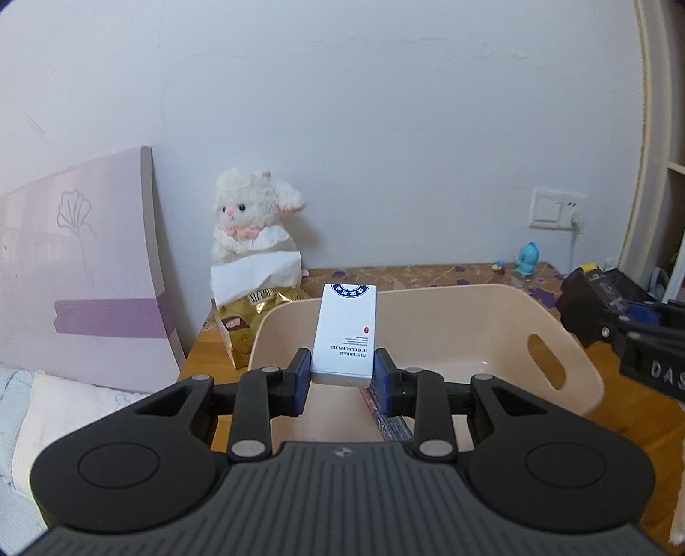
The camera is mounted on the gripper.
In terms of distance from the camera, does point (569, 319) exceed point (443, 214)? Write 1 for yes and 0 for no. 0
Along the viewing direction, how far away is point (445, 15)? 41.1 centimetres
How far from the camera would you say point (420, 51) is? 45.0 centimetres
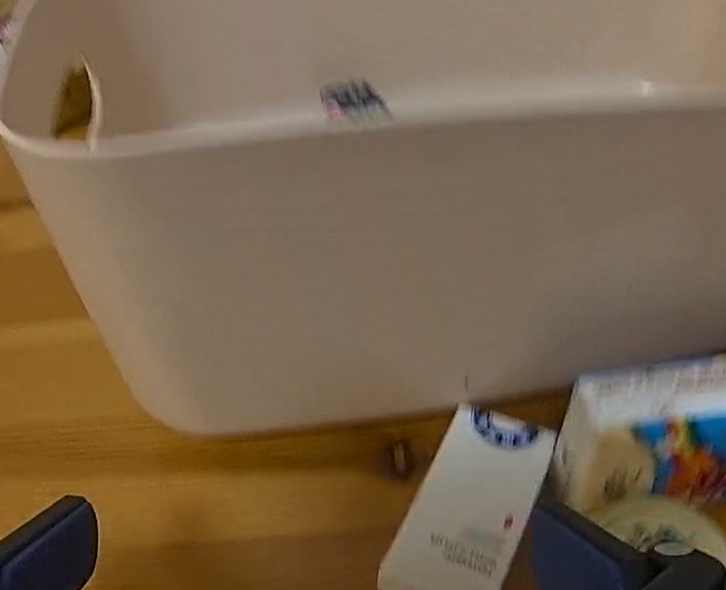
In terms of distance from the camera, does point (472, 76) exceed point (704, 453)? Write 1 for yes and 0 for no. 1
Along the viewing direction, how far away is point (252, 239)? 15.0 centimetres
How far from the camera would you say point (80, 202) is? 14.1 centimetres
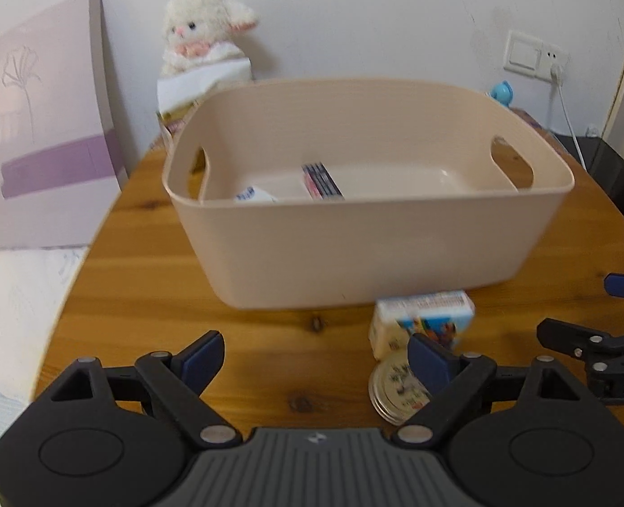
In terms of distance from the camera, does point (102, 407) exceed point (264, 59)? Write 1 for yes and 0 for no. 0
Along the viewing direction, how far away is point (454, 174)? 37.0 centimetres
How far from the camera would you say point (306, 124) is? 33.4 centimetres
